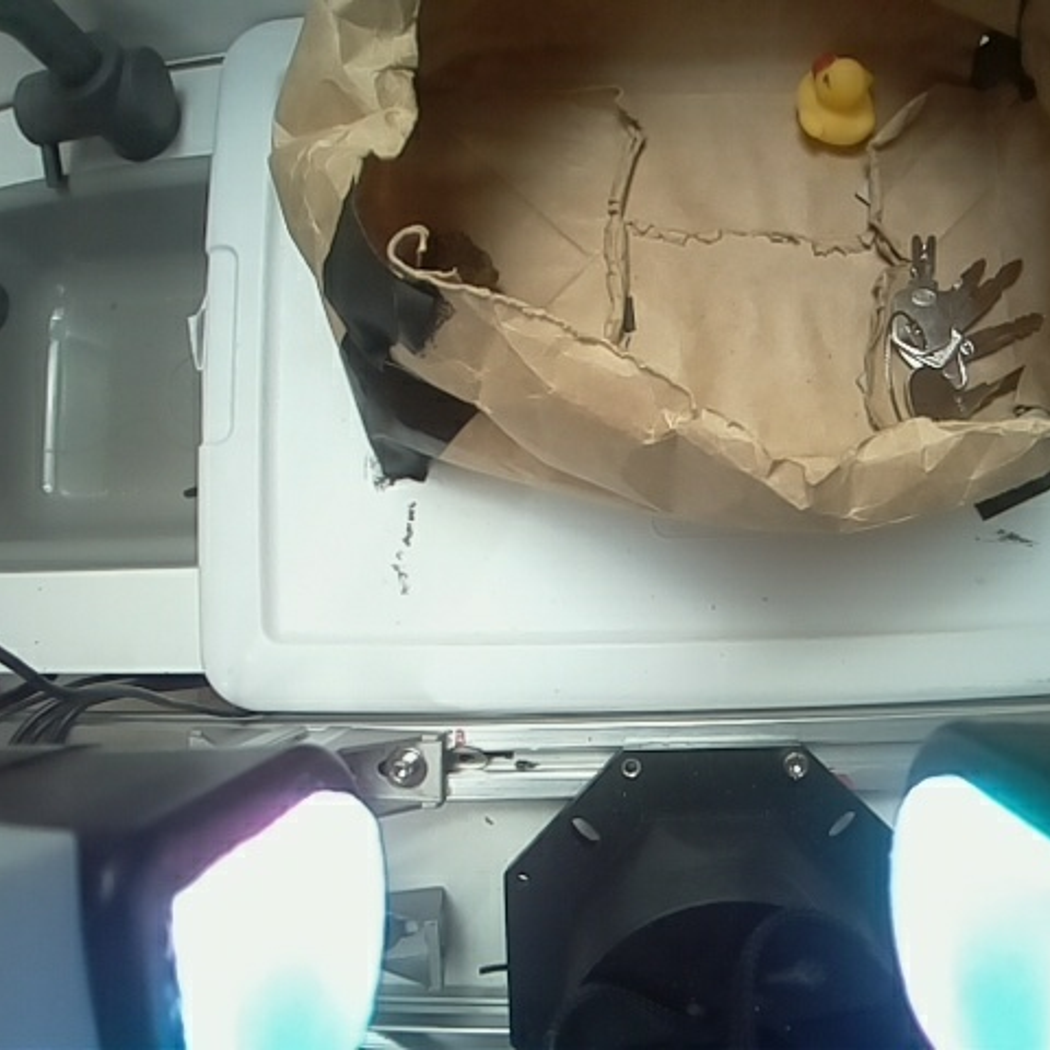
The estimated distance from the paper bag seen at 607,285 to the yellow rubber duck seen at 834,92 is 11.3 cm.
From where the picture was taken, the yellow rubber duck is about 26.6 cm away.
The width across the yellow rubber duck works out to 2.9 cm.
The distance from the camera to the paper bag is 28.6 cm.
